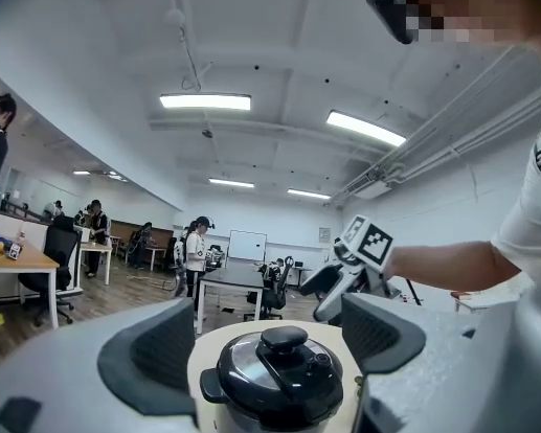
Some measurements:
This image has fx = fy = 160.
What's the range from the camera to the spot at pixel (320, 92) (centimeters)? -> 216.0 cm
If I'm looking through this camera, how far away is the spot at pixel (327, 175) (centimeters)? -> 434.6 cm
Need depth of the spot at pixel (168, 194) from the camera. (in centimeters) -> 412.1 cm
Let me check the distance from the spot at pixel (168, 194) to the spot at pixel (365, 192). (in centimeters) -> 545.7 cm
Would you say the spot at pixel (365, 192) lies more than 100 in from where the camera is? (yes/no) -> yes
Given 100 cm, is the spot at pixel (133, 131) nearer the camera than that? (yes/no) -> no
